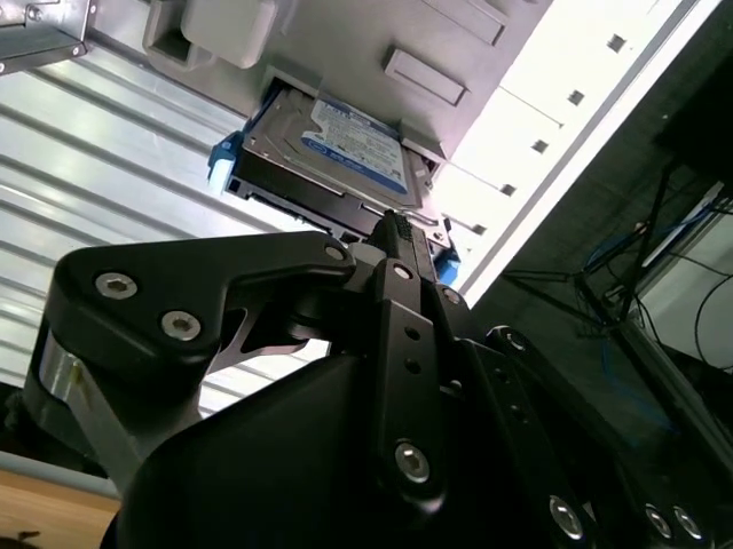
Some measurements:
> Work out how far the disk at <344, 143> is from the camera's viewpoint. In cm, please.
23.9cm.
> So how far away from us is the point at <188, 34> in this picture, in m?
0.168m.
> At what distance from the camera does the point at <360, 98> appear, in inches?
12.2in.
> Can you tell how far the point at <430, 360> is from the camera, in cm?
9.2cm.
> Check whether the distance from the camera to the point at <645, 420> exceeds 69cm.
Yep.
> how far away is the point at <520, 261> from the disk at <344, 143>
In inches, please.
46.3in.
